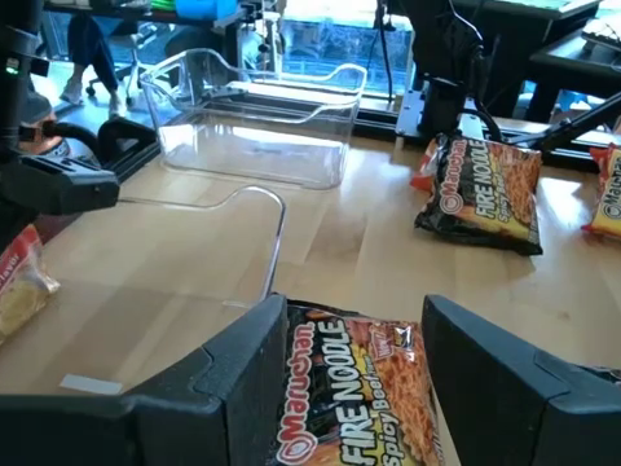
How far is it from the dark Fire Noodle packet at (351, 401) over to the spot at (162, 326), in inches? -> 6.4
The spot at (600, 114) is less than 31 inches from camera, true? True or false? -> True.
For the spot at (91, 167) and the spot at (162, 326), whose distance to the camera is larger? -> spot at (162, 326)
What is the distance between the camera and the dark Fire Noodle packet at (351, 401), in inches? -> 9.5
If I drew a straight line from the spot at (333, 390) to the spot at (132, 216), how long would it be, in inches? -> 11.8
